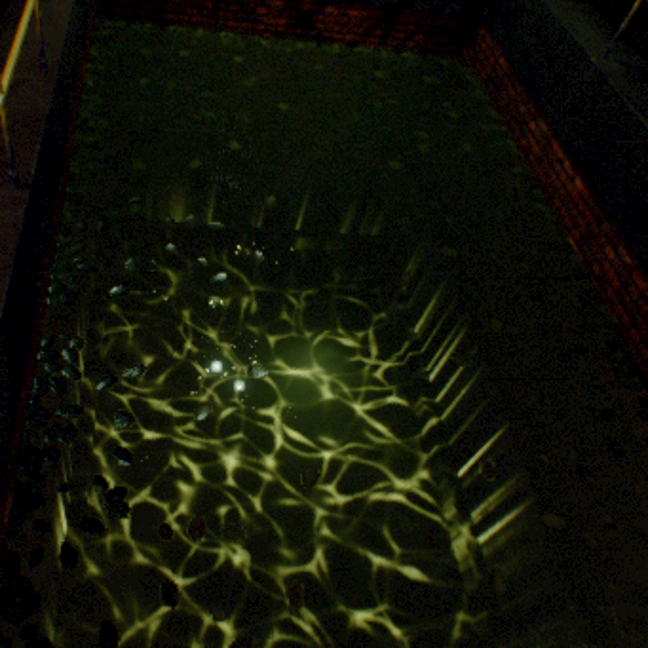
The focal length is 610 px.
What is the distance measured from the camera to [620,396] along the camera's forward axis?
5.63 m

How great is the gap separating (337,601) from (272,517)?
127 cm

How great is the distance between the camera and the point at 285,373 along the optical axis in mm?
9308

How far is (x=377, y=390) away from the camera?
9071 mm

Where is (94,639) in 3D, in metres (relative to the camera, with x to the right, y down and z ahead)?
(-2.36, 3.25, 5.76)

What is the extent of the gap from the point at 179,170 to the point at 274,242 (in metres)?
2.00

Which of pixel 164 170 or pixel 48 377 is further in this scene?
pixel 164 170

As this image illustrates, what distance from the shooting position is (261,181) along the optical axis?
9.44m

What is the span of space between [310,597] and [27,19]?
6.53m

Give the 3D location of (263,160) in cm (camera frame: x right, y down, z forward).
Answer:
(-96, -241, 916)

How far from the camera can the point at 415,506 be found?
312 inches

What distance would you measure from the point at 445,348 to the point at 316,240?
119 inches

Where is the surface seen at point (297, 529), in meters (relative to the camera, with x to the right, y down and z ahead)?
(-0.38, 2.65, 7.74)

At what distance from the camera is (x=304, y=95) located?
8.51 metres

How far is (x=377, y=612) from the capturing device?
711 centimetres

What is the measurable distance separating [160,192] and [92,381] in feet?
11.0

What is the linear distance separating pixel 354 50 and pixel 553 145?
113 inches

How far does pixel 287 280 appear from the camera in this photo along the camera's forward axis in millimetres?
10154

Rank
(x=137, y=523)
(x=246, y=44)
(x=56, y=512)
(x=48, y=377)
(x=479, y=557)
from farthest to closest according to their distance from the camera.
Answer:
(x=246, y=44) → (x=479, y=557) → (x=137, y=523) → (x=56, y=512) → (x=48, y=377)

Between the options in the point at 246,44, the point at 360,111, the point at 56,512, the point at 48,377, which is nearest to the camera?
the point at 48,377

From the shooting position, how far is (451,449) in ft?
26.9

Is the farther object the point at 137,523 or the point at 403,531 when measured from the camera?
the point at 403,531
